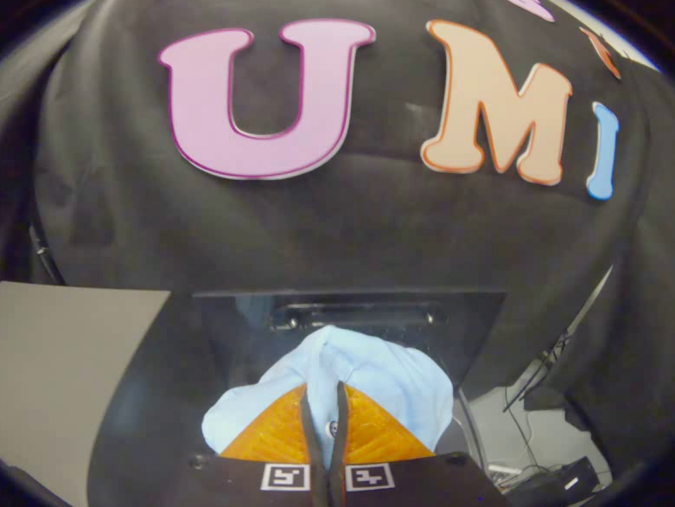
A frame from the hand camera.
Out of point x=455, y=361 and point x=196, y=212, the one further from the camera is point x=196, y=212.
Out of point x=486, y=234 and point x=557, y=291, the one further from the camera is point x=557, y=291.
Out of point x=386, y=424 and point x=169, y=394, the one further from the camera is point x=169, y=394.
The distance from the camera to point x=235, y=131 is 13.7 in.
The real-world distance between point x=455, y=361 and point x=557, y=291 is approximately 19.5 in.
